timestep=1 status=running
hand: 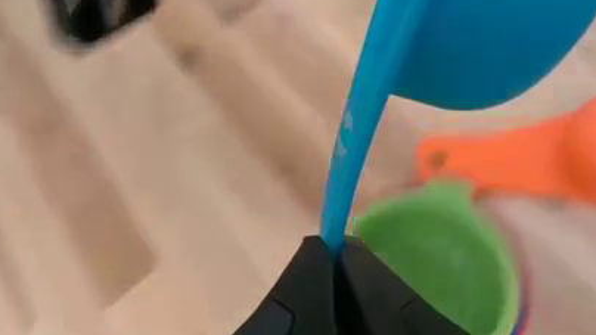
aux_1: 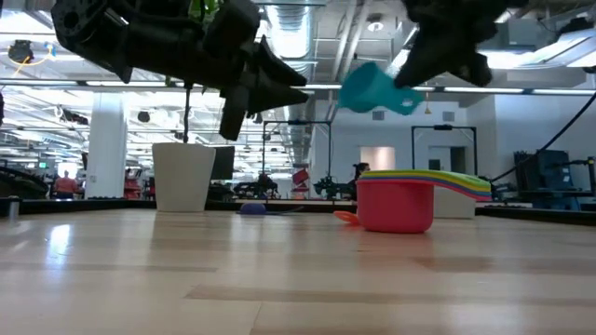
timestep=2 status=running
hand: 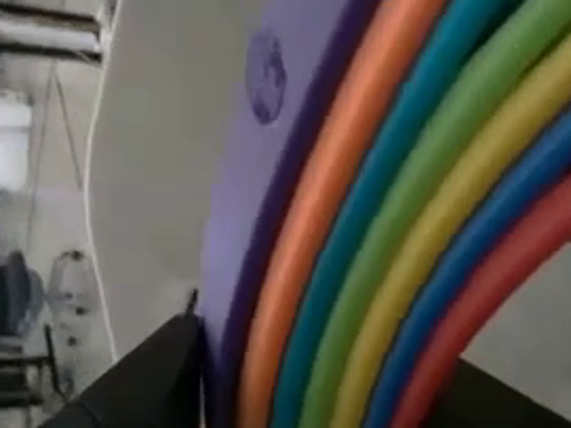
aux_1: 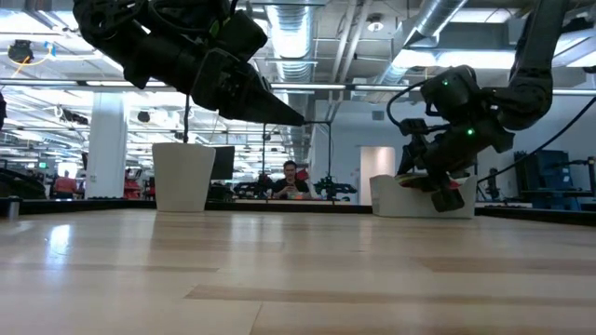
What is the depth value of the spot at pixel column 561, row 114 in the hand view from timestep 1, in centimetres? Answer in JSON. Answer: {"result_cm": 26.9}
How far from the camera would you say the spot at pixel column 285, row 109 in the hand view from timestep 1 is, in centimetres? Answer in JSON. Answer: {"result_cm": 31.6}
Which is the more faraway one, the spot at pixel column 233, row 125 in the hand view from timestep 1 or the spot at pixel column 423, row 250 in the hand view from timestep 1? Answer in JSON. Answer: {"result": "spot at pixel column 233, row 125 in the hand view from timestep 1"}
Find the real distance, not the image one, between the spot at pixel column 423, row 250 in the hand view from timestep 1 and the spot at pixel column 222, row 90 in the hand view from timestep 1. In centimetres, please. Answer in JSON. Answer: {"result_cm": 18.7}
